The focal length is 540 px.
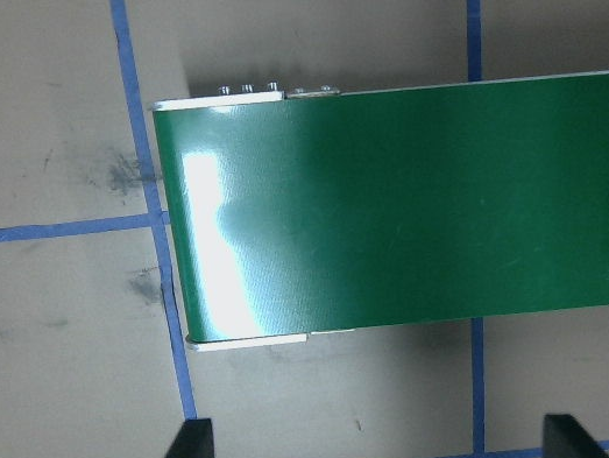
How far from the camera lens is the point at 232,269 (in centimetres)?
35.3

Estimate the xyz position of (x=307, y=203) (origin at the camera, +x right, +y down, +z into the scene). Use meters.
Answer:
(0.002, -0.016, 0.342)

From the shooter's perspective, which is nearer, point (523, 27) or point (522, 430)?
point (523, 27)

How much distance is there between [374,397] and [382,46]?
28.1cm

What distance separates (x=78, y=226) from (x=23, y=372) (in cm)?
13.5

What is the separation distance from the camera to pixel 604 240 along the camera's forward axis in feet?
1.132

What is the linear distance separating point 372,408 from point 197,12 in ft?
1.105

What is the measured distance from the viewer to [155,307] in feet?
1.415

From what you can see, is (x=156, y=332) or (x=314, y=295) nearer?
(x=314, y=295)

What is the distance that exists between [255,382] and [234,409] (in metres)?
0.031

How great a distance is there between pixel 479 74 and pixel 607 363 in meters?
0.266

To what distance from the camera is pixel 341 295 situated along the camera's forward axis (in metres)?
0.355

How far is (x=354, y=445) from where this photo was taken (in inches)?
18.19

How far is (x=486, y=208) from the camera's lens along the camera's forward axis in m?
0.341

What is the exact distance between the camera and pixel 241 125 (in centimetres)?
32.9

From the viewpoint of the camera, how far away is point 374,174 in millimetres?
337

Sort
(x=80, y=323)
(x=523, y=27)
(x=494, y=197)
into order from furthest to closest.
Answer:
(x=80, y=323)
(x=523, y=27)
(x=494, y=197)

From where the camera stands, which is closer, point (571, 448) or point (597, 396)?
point (571, 448)

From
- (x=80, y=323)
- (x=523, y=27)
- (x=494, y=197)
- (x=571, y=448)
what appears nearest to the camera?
(x=571, y=448)

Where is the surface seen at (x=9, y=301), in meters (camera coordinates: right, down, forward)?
(-0.229, 0.056, 0.431)

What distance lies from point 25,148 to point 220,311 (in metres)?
0.190

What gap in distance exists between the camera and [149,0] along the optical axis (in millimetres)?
373

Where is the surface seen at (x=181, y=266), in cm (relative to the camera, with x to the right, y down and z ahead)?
(-8.0, 2.4, 35.4)
